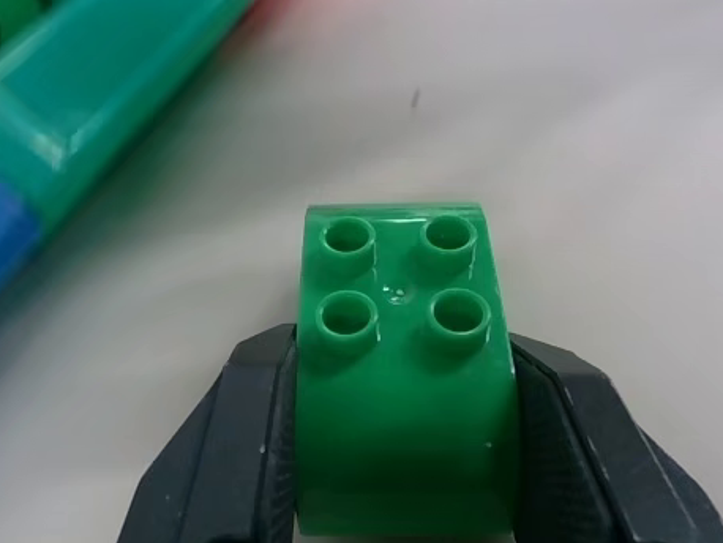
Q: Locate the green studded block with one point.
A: <403, 390>
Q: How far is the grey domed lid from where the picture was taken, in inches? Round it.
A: No grey domed lid in view
